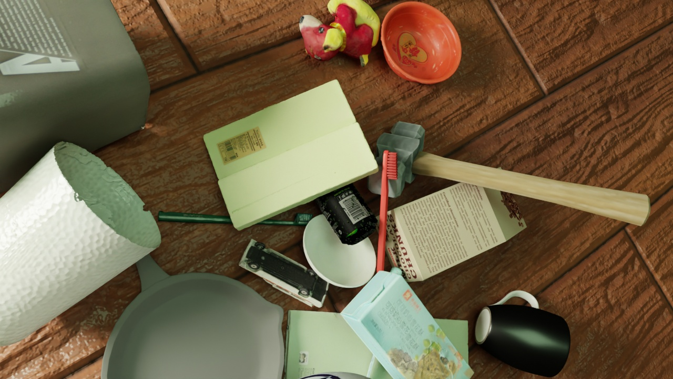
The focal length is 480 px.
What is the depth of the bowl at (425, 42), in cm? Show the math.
Opposite edges: (421, 2), (421, 83)
True span ≈ 12.0 cm
Apparent span = 83 − 2 = 81 px
Depth = focal length × true span ÷ apparent span = 480 × 12.0 ÷ 81 = 71.1 cm
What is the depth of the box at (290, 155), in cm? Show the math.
Opposite edges: (218, 185), (359, 124)
True span ≈ 18.7 cm
Apparent span = √((359 − 218)² + (185 − 124)²) = 154 px
Depth = focal length × true span ÷ apparent span = 480 × 18.7 ÷ 154 = 58.3 cm
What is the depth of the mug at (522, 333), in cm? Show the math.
Opposite edges: (484, 306), (564, 366)
True span ≈ 13.6 cm
Apparent span = √((564 − 484)² + (366 − 306)²) = 100 px
Depth = focal length × true span ÷ apparent span = 480 × 13.6 ÷ 100 = 65.3 cm
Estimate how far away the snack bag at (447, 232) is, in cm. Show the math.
Opposite edges: (386, 256), (511, 197)
True span ≈ 18.9 cm
Apparent span = √((511 − 386)² + (256 − 197)²) = 138 px
Depth = focal length × true span ÷ apparent span = 480 × 18.9 ÷ 138 = 65.7 cm
